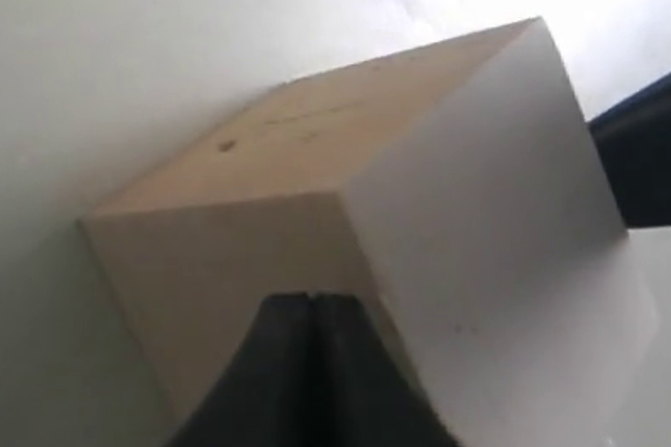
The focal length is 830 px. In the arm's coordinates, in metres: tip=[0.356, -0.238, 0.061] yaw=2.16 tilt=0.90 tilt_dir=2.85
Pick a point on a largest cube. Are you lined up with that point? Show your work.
Largest cube: pixel (427, 182)
Where the gripper would land if lowered vertically: (51, 329)
Gap right in the picture ≈ 0.018 m
Gap up in the picture ≈ 0.025 m
Picture right, in the arm's axes = (cos(yaw), sin(yaw)) = (cos(2.16), sin(2.16)) = (-0.556, 0.831)
Picture up, in the arm's axes = (-sin(yaw), cos(yaw)) = (-0.831, -0.556)
Move = gap right · picture right + gap up · picture up = 0.018 · (-0.556, 0.831) + 0.025 · (-0.831, -0.556) = (-0.031, 0.001) m
Goal = tip + move = (0.356, -0.238) + (-0.031, 0.001) = (0.325, -0.237) m
Distance to move = √((-0.031)² + 0.001²) = 0.031 m
Lined up (within 0.02 m)? 0.031 ≥ 0.02, so no
